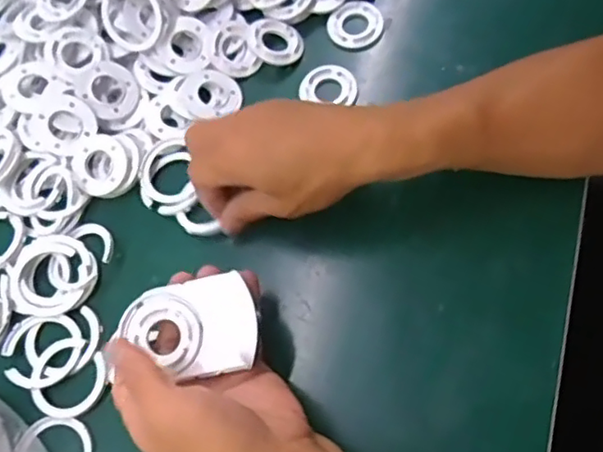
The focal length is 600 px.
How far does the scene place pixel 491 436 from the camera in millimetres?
359

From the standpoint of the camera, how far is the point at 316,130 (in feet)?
1.147

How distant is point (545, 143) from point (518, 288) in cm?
9.6

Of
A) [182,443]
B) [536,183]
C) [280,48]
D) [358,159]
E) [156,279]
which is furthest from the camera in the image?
[280,48]

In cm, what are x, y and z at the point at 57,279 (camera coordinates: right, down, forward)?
(-16.9, 3.8, 44.0)

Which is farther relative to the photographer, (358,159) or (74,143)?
(74,143)

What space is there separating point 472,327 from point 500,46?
8.82 inches

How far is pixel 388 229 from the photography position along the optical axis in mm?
413

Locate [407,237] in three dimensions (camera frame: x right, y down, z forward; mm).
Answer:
(74, 8, 410)

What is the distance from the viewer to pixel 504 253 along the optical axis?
392mm

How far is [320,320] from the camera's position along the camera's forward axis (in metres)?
0.405

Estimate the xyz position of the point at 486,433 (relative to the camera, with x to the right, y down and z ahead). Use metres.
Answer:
(0.115, 0.129, 0.360)

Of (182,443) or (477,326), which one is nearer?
(182,443)

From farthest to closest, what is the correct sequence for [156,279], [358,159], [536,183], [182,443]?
[156,279] → [536,183] → [358,159] → [182,443]

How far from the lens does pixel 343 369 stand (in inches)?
15.31

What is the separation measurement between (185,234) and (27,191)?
0.125m

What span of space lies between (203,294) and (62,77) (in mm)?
218

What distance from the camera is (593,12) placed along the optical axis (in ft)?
1.422

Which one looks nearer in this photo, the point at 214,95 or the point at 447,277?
the point at 447,277

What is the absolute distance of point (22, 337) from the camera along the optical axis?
43.5 cm

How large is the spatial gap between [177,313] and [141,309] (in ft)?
0.075

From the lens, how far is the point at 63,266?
0.444 meters

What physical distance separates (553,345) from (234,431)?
203 mm
